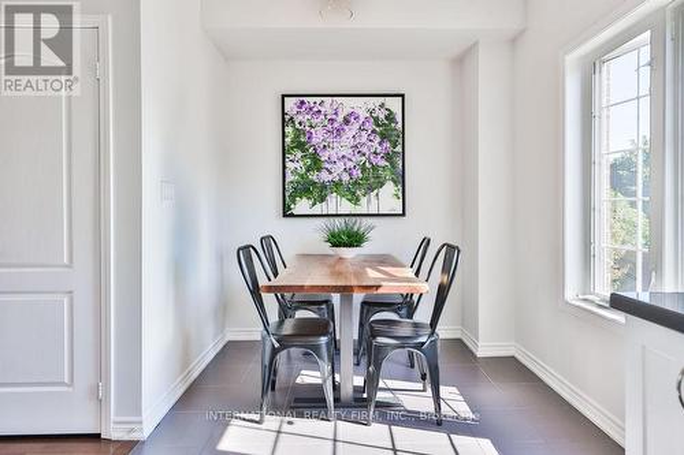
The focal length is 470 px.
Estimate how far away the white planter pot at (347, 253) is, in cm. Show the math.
Endpoints: (330, 249), (361, 249)
True size: about 24.4 cm
Size in the image = 361 - 330 = 31 px
Distance = focal length * true size / size in the image = 470 * 24.4 / 31 = 369.9 cm
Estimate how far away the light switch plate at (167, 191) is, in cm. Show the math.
Endpoints: (167, 180), (167, 206)
True size: about 15.2 cm
Size in the image = 206 - 180 = 26 px
Distance = focal length * true size / size in the image = 470 * 15.2 / 26 = 274.8 cm
